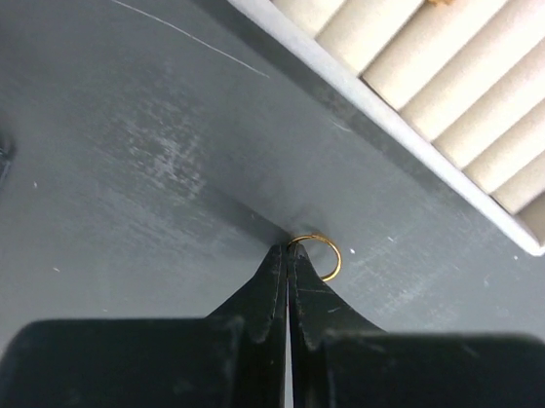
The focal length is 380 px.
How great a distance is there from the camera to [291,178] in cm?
13.4

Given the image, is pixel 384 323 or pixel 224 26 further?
pixel 384 323

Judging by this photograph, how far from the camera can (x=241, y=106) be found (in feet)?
0.389

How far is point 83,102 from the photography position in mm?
116

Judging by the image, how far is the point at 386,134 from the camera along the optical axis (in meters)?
0.126

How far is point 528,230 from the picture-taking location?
0.391 ft

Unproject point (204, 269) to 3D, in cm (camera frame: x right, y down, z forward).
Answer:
(-2.8, 2.7, 15.6)

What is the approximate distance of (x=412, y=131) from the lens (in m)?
0.097

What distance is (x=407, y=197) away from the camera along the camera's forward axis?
140 mm

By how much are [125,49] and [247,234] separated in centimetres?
7.5

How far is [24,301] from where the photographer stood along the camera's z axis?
0.162m

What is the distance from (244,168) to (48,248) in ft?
0.271

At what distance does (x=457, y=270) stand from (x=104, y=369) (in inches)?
6.40

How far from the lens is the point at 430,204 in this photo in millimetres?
143

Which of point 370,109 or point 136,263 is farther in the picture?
point 136,263

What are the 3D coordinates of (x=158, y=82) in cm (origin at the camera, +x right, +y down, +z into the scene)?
(-3.4, -3.6, 11.4)

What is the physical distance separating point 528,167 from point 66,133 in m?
0.146

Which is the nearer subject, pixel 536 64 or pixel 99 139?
pixel 536 64

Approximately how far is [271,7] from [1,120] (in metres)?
0.092

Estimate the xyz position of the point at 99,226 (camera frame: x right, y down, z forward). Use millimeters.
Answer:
(-63, 8, 142)

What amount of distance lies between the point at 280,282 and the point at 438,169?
2.06 inches

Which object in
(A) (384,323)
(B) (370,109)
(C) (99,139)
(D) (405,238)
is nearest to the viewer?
(B) (370,109)

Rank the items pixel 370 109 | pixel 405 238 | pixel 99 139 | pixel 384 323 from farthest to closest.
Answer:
pixel 384 323
pixel 405 238
pixel 99 139
pixel 370 109
